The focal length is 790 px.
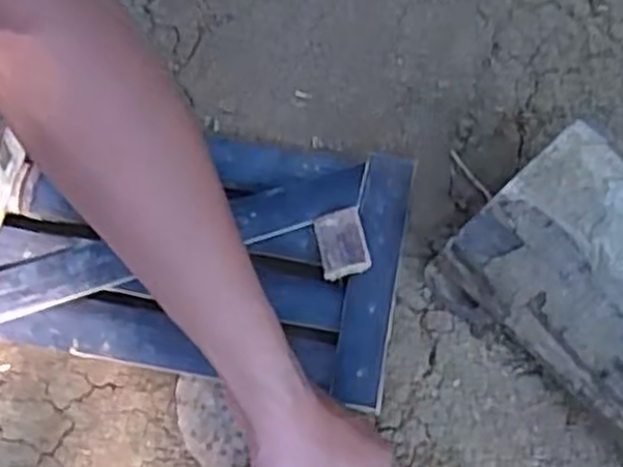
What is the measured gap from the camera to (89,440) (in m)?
0.533

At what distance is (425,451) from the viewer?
54.1 centimetres

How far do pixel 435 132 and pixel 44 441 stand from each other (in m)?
0.377

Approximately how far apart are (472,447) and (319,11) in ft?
1.259

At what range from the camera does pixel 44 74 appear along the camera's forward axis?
0.316 meters

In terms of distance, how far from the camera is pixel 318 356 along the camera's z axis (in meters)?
0.543

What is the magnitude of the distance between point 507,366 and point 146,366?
256 mm

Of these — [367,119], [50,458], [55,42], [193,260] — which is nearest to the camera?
[55,42]

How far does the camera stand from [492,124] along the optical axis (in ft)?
2.131

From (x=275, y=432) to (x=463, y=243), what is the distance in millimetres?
184

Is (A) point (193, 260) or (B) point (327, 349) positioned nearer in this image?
(A) point (193, 260)

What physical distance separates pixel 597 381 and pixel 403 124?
0.256m

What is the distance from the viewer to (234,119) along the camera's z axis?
651mm

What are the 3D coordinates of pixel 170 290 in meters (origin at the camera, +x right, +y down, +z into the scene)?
(-0.069, 0.028, 0.388)

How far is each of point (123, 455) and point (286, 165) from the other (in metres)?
0.238

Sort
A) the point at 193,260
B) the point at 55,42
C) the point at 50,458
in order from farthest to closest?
the point at 50,458, the point at 193,260, the point at 55,42

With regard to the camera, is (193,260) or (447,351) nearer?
(193,260)

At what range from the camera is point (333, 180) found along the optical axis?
581 mm

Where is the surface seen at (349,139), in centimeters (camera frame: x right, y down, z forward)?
(3.0, -7.5, 64.0)

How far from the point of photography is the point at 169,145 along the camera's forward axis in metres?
0.335

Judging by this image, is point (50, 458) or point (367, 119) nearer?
point (50, 458)

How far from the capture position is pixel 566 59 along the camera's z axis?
0.671m

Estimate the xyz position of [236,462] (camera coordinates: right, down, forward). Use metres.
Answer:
(-0.050, 0.155, 0.528)
